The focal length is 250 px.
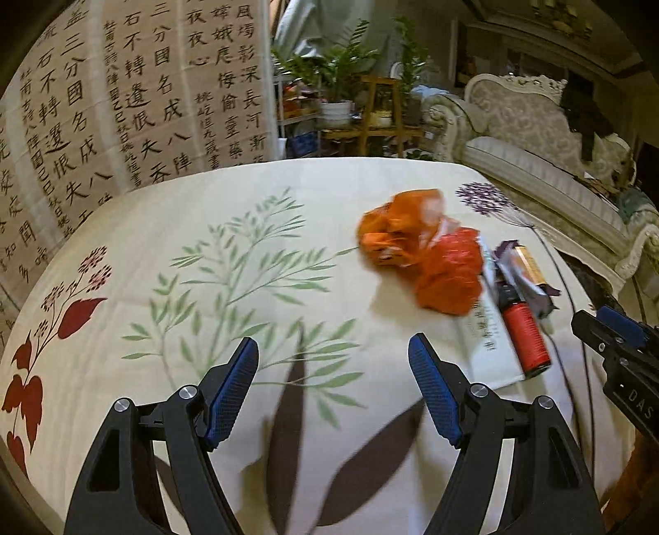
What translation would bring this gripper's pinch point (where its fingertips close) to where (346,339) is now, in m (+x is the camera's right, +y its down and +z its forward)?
(0.009, 0.005, 0.027)

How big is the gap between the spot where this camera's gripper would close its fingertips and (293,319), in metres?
0.047

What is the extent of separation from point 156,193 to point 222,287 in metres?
0.310

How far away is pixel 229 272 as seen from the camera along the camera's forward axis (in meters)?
0.202

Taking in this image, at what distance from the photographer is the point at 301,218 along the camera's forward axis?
0.258 meters

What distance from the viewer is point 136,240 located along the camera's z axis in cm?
24.3

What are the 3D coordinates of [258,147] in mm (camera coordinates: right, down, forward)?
(-301, -522, 901)

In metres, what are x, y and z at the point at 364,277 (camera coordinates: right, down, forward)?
(0.025, 0.001, 0.196)

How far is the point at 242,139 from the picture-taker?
831mm

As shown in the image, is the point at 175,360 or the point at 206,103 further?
the point at 206,103

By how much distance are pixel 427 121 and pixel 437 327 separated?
1665mm

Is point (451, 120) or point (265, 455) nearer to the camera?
point (265, 455)

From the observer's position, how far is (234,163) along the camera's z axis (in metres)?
0.869

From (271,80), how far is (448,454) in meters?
1.118

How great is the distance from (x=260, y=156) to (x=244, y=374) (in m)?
1.028

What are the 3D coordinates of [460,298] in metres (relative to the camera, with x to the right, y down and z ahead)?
(0.083, 0.014, 0.149)

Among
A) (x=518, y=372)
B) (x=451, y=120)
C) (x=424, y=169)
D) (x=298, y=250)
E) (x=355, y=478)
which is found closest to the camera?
(x=355, y=478)

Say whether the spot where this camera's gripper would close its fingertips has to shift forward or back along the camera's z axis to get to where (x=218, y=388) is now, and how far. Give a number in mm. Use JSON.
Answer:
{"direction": "back", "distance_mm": 54}

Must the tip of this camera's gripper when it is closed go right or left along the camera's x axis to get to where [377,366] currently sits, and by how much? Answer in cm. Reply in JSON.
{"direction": "right", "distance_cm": 2.7}

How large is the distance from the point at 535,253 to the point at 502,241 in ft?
0.148

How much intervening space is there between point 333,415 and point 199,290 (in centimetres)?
14.2

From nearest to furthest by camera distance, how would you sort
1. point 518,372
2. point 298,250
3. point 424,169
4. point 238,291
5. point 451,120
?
point 518,372 < point 238,291 < point 298,250 < point 424,169 < point 451,120

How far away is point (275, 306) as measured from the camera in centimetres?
17.7

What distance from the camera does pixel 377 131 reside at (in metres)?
1.064

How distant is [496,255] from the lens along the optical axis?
21.5 cm

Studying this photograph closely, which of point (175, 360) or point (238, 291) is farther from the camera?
point (238, 291)

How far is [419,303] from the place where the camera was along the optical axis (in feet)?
0.557
